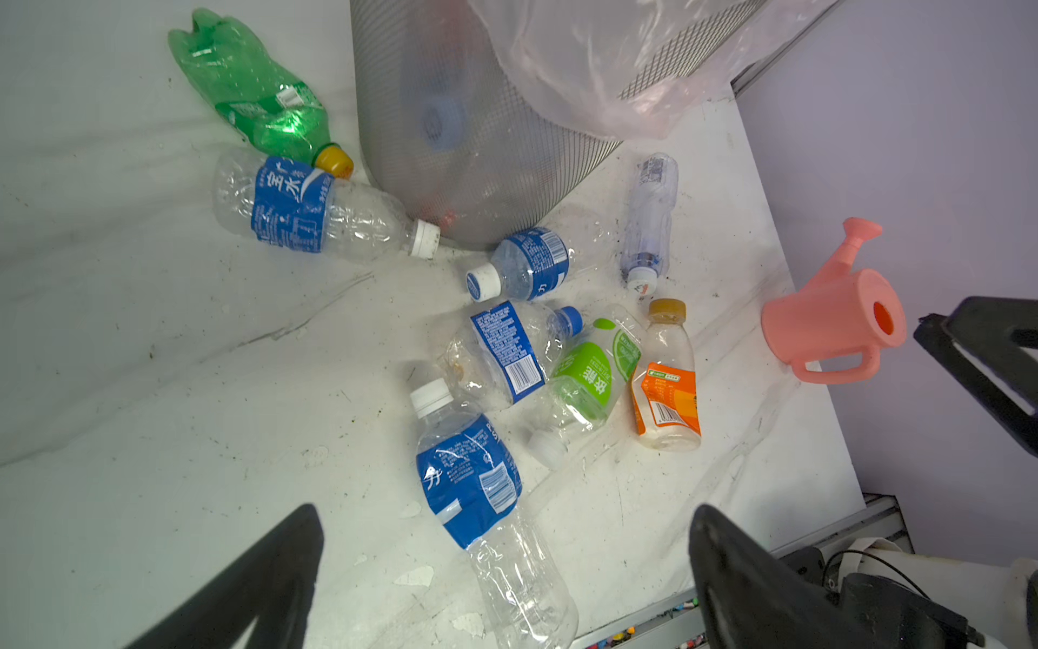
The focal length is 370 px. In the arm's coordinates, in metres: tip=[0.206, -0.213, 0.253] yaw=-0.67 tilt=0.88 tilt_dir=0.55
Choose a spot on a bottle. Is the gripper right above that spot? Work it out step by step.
Bottle: at (279, 201)
Where the gripper would land: (393, 483)
Error right in the image ≈ -0.105 m
Error up in the image ≈ 0.183 m
Image right, in the arm's axes = (cos(yaw), sin(yaw)) = (cos(-0.67), sin(-0.67)) = (0.784, -0.621)
Image up, in the arm's axes = (-sin(yaw), cos(yaw)) = (0.621, 0.784)
Move = error right × image right + error up × image up = -0.105 × (0.784, -0.621) + 0.183 × (0.621, 0.784) = (0.031, 0.209) m
Target = tip + move = (0.206, -0.213) + (0.031, 0.209) = (0.237, -0.004) m
Distance to move = √(0.031² + 0.209²) = 0.211 m
Lined up (within 0.02 m)? 0.211 ≥ 0.02, so no
